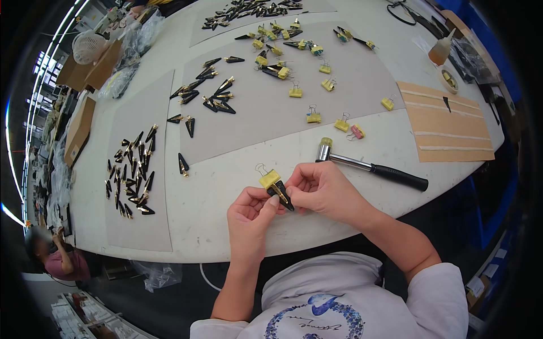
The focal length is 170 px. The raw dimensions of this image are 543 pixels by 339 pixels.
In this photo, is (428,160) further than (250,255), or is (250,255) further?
(428,160)

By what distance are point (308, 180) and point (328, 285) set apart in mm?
235

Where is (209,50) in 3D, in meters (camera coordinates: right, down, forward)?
(-0.183, -0.380, 0.432)

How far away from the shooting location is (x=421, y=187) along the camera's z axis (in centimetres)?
24.0

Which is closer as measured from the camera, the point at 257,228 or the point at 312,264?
the point at 257,228

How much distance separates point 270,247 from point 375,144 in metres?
0.278

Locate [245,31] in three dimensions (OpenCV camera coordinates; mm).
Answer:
(-71, -449, 427)

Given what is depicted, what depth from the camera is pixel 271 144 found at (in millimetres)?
326

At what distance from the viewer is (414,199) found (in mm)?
245

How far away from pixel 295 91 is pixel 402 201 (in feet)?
1.003

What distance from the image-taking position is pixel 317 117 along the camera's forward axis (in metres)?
0.310

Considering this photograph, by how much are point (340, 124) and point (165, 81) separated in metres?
0.536

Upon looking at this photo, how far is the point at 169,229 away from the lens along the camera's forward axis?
0.333 m

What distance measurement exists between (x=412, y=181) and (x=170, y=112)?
590 mm

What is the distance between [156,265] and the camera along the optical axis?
17.20 inches

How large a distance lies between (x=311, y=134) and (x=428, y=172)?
0.275m

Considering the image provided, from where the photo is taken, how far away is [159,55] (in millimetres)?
500

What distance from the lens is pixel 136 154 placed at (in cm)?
40.6

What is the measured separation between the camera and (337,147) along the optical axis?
298 millimetres

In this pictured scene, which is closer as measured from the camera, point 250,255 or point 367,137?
point 250,255

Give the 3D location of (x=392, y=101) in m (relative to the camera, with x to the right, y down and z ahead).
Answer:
(0.281, -0.156, 0.291)
